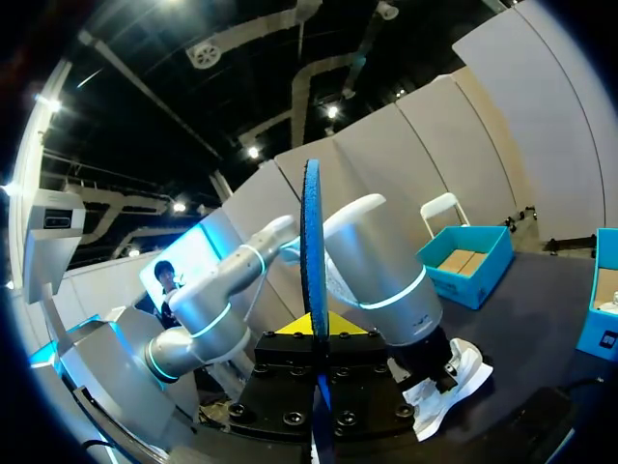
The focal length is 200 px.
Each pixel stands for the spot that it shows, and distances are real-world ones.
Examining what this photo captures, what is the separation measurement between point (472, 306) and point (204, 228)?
2160 mm

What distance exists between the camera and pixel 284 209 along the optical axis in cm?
176.1

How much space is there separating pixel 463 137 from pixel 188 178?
231.11 inches

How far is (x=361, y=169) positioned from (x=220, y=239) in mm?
1633

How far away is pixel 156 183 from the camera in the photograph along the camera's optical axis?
3782mm

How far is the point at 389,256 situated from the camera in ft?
0.676

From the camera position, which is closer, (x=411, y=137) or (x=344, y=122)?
(x=411, y=137)

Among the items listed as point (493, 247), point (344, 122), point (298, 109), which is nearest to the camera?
point (493, 247)

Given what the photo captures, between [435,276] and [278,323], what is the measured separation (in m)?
1.848

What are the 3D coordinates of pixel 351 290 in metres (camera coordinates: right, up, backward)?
(0.035, -0.063, -0.236)

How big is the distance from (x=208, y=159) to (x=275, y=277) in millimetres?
4201

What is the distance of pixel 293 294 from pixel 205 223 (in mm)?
1189

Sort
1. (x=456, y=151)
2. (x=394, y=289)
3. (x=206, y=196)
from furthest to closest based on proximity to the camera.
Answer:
(x=206, y=196) → (x=456, y=151) → (x=394, y=289)

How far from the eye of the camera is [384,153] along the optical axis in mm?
1912

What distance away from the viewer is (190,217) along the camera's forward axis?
5.036 metres

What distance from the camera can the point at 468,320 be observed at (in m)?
0.489

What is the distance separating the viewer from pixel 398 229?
21.7cm

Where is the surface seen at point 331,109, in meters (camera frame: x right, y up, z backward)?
(0.246, 3.475, -4.747)

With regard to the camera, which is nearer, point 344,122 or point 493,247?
point 493,247

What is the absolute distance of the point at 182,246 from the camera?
171.4cm

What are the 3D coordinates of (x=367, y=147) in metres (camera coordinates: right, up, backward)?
(0.465, 0.937, -1.934)

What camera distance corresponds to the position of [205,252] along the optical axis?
1779mm
